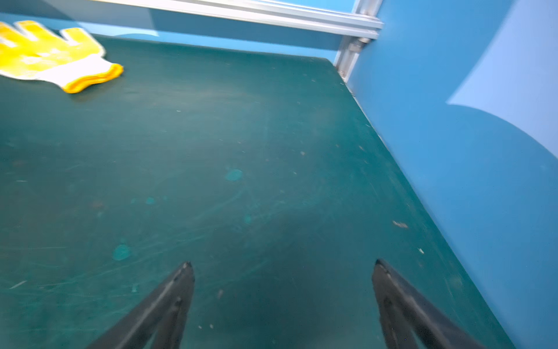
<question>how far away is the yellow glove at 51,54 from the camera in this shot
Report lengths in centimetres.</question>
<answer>29.2 centimetres.</answer>
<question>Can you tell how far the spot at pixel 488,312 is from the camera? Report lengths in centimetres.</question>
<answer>19.4 centimetres.</answer>
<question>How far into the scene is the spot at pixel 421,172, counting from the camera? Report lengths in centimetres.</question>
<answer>30.4 centimetres.</answer>
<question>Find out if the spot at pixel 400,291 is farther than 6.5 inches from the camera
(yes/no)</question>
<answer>No.</answer>
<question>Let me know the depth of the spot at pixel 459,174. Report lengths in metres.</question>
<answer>0.255 metres.</answer>
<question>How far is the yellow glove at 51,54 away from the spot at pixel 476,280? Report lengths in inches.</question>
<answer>25.4 inches.</answer>
